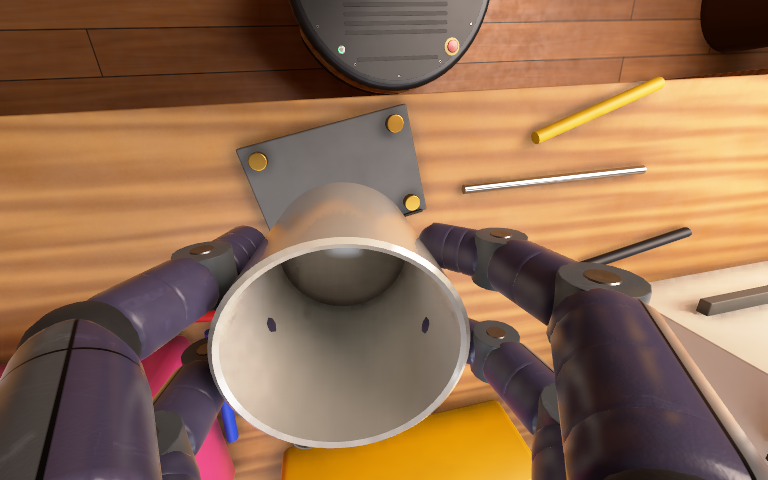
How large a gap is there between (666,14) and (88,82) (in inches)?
85.68

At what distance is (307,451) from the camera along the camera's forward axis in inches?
18.71

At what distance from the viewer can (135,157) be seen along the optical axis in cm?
31.1

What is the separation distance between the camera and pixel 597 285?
0.080 m

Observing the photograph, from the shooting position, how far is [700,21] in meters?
1.358

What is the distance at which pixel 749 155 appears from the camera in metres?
0.470

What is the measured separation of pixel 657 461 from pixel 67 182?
1.446ft

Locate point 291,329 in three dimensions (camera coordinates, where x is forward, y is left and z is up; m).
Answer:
(0.170, 0.049, -0.048)

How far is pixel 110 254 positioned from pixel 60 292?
0.070 metres

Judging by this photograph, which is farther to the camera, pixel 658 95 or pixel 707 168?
pixel 707 168

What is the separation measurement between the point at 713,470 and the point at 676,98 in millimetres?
547

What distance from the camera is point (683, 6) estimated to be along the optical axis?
1.320 m

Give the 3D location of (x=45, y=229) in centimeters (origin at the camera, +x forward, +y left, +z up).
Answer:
(31.7, 33.8, 1.0)

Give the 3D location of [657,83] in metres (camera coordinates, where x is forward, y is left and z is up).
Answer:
(0.381, -0.328, 0.188)

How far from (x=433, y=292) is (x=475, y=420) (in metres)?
0.462

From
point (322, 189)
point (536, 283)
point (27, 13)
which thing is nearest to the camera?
point (536, 283)

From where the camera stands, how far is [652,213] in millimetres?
472

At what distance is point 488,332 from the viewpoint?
13.5cm

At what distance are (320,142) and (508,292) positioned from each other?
0.899ft

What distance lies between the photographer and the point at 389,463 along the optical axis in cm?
45.2

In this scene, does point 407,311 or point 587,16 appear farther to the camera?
point 587,16

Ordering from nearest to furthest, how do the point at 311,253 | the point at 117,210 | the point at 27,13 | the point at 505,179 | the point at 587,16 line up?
the point at 311,253, the point at 117,210, the point at 505,179, the point at 27,13, the point at 587,16

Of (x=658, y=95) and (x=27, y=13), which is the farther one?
(x=27, y=13)
